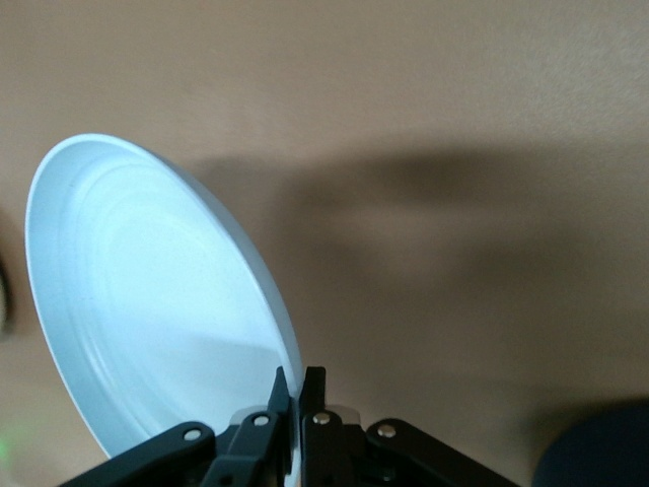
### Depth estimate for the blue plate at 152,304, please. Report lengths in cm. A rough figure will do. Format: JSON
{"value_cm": 21}

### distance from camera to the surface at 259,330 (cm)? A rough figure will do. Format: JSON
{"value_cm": 18}

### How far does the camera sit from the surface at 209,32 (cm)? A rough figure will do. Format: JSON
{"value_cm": 26}

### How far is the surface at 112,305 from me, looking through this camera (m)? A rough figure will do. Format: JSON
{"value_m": 0.23}

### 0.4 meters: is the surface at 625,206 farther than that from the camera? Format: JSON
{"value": false}

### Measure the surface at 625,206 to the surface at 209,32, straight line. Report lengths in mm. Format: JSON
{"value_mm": 267}

